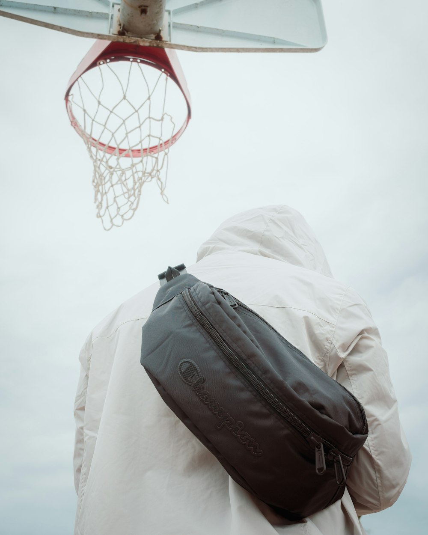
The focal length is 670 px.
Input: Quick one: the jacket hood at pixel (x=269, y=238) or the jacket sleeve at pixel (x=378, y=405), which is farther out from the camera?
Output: The jacket hood.
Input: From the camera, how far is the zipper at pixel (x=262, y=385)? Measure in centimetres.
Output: 88.3 cm.
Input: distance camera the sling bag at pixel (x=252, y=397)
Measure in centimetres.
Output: 87.8 cm.
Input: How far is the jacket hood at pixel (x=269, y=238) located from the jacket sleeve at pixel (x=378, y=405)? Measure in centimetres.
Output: 44.0 cm.
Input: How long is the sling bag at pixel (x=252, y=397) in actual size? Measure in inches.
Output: 14.3 in.
